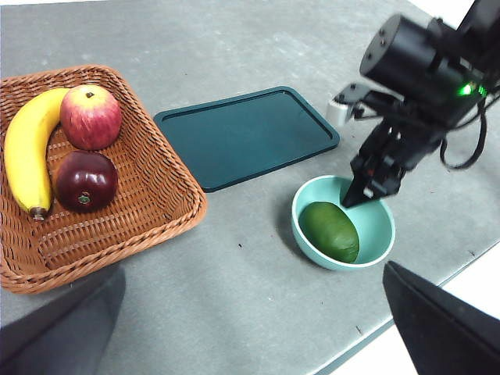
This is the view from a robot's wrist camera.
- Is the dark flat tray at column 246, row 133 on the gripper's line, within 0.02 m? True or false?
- False
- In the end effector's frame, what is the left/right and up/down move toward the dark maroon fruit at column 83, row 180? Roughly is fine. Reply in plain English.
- The sideways and vertical offset from the gripper's axis to the dark maroon fruit at column 83, row 180 is 18 cm left and 5 cm down.
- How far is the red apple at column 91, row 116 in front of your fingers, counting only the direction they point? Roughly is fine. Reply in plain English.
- In the pointing direction, the distance still to close between the jaws and the red apple at column 91, row 116 is 31 cm.
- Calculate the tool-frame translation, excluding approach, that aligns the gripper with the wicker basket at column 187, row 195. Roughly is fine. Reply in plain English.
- The in-plane displacement from the gripper axis to the wicker basket at column 187, row 195 amounts to 8 cm left and 7 cm down.
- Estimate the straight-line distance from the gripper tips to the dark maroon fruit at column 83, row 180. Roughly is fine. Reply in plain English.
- Straight-line range from the fingertips to the dark maroon fruit at column 83, row 180: 30 cm.
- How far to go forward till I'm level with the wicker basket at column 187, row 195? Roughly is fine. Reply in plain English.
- Along the tool axis, the wicker basket at column 187, row 195 sits beyond the tool tip by 26 cm.
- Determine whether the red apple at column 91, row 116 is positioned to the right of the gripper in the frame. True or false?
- False
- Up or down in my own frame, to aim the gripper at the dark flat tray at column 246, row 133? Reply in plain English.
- To aim directly at the dark flat tray at column 246, row 133, the end effector must shift, in its own frame, down.
